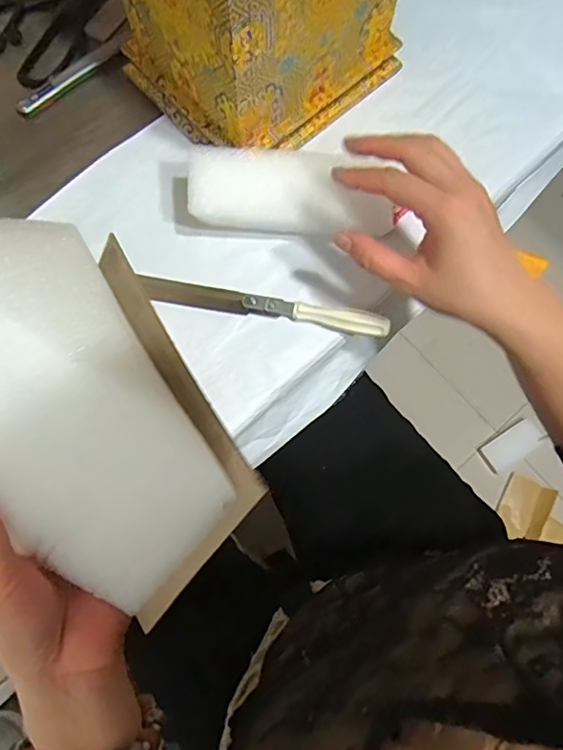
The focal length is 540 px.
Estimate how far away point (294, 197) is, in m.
0.417
